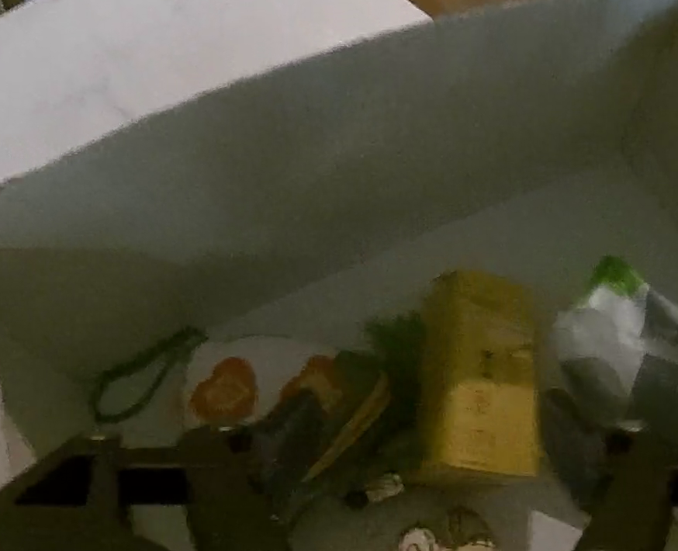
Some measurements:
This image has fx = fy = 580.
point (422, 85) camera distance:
172mm
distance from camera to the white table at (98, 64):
317mm
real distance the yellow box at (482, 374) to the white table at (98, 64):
288mm
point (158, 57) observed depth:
315mm
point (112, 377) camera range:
217mm
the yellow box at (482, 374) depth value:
177mm
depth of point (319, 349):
186mm
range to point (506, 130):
208mm
